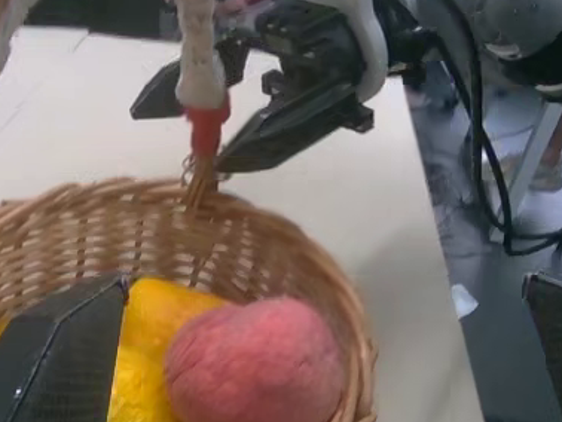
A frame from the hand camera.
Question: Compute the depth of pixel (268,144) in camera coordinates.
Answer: 290 millimeters.

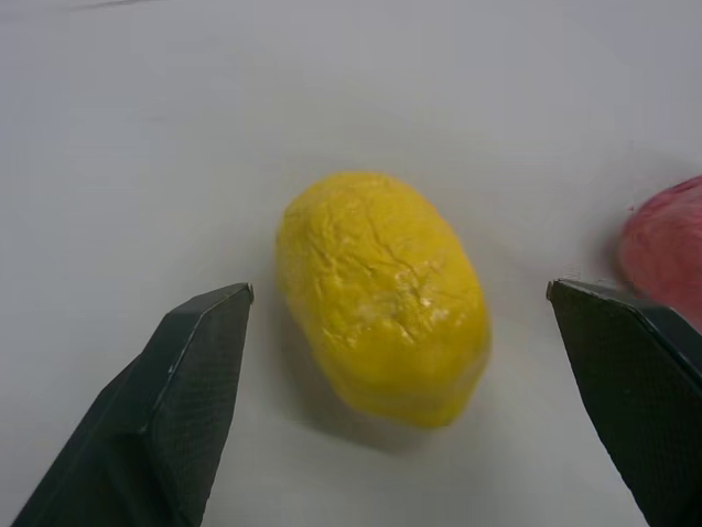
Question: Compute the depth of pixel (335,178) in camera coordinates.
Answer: 123 millimeters.

